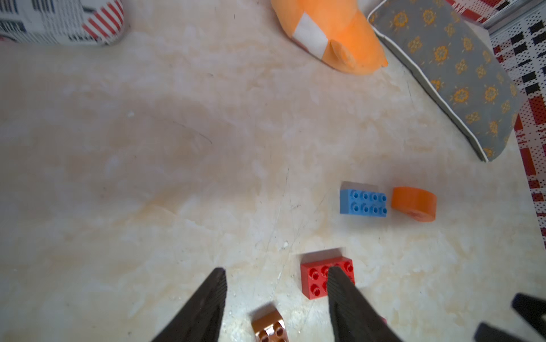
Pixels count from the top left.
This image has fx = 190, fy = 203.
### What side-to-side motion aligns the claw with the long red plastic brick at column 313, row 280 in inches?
right by 1.7 inches

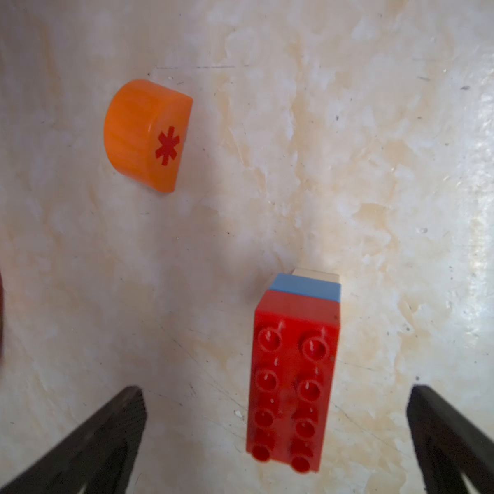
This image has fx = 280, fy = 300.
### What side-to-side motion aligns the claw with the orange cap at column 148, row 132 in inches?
left by 2.9 inches

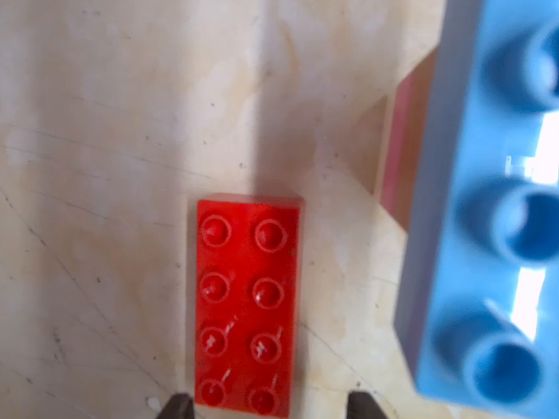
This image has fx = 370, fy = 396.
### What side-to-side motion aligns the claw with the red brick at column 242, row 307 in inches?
left by 0.3 inches

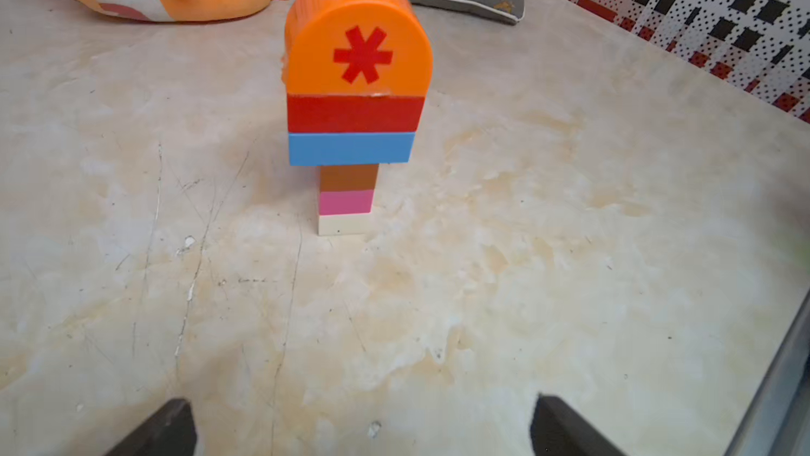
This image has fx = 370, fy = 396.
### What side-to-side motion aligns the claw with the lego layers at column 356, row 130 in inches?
left by 0.1 inches

